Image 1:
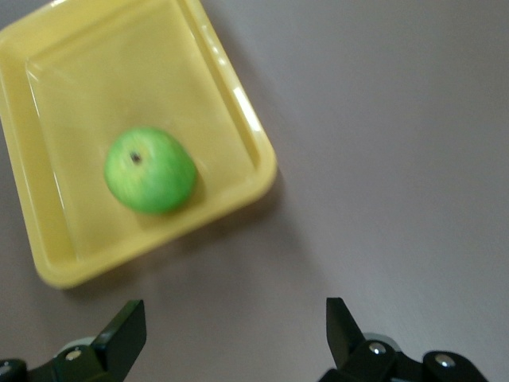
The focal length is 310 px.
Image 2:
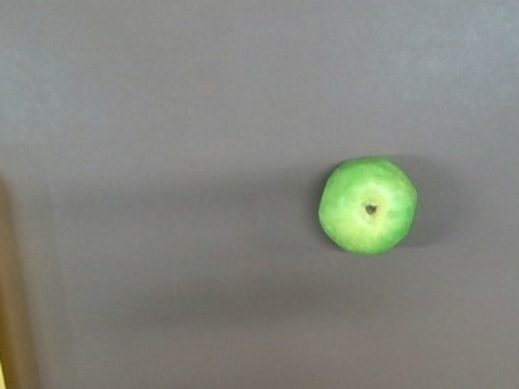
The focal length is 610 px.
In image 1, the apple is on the left.
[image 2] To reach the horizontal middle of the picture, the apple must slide left.
